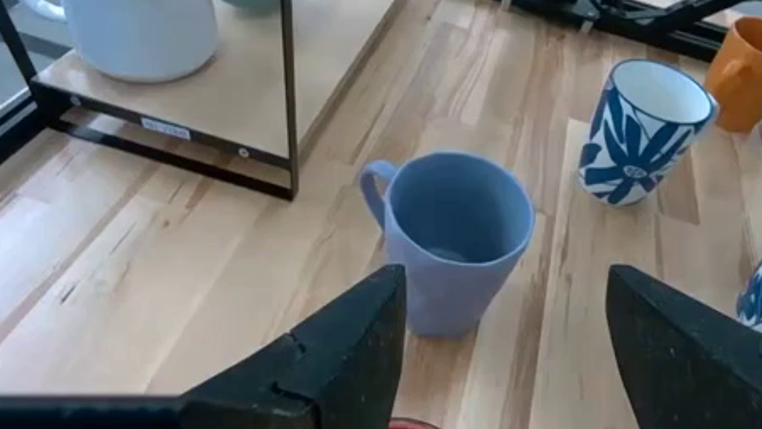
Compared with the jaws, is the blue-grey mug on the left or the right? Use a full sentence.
To bring the tool in line with the blue-grey mug, nudge it left.
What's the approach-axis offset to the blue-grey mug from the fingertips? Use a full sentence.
Measured along the approach axis, the fingertips are short of the blue-grey mug by 10.3 inches.
